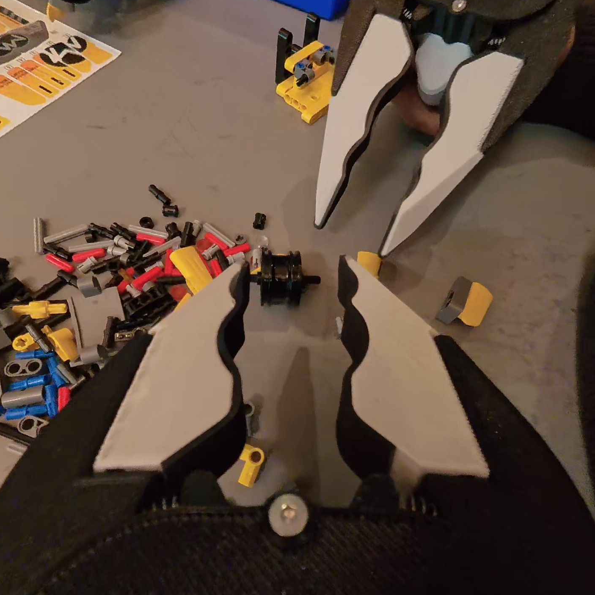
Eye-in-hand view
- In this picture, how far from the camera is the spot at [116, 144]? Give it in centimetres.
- 22.8 centimetres
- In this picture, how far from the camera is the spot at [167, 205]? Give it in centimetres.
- 20.5 centimetres
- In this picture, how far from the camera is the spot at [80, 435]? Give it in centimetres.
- 6.7 centimetres
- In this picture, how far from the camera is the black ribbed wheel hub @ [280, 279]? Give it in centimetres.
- 16.9 centimetres
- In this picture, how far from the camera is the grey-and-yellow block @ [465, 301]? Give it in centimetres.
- 19.4 centimetres
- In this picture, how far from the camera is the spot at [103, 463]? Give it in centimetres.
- 6.2 centimetres
